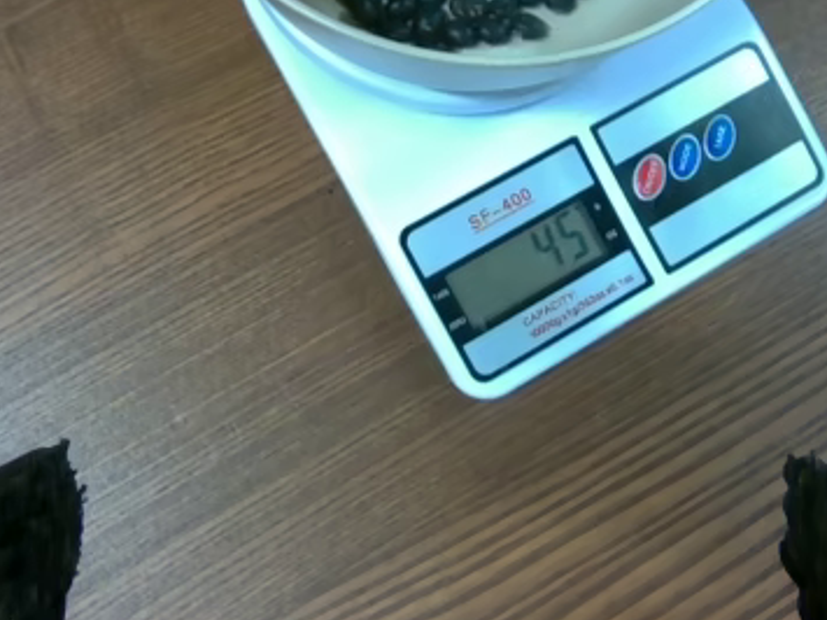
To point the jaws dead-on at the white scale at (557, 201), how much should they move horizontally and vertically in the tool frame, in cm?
right: 4 cm, down: 3 cm

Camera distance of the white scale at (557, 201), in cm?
around 25 cm

